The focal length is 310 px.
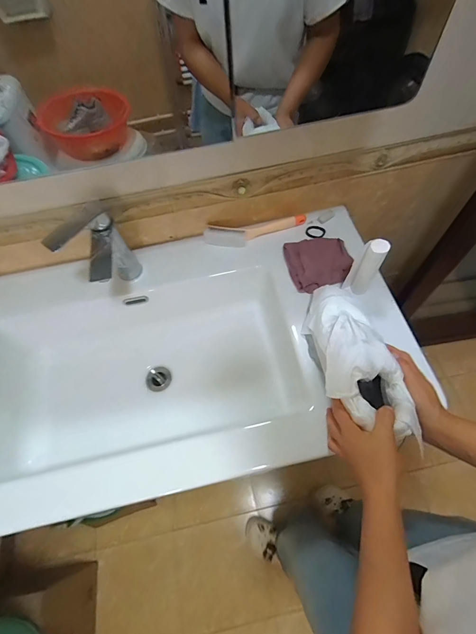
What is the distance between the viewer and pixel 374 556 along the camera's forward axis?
32.0 cm

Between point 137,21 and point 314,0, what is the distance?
1.247 m

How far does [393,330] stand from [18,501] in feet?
2.256

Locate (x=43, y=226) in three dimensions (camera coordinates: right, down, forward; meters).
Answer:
(-0.375, -0.174, 0.605)

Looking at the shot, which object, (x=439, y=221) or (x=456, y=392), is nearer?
(x=439, y=221)

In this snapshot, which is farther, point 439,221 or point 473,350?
point 473,350

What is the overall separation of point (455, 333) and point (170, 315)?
1219mm

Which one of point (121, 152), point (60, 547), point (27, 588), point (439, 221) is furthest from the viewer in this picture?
point (121, 152)

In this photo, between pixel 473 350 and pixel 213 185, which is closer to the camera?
pixel 213 185

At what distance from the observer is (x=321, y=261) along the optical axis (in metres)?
0.649

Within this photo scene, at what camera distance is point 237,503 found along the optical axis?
4.093ft

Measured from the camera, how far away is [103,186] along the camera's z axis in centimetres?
58.5

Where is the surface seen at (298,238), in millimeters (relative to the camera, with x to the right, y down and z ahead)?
(137, -177, 704)

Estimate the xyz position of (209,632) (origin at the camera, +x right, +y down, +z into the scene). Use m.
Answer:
(-0.093, 1.038, 1.028)

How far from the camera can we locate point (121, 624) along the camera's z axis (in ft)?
3.443

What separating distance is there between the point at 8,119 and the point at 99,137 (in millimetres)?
328

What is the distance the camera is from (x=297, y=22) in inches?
26.26

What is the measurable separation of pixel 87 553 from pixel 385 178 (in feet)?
5.153

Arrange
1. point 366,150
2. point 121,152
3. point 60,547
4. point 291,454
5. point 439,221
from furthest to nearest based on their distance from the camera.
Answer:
point 121,152
point 60,547
point 439,221
point 366,150
point 291,454

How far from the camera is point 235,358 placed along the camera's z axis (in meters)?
0.740

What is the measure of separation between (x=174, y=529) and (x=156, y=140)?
2.067 m

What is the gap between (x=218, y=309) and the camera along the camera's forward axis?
2.372 feet

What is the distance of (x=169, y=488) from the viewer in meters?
0.503
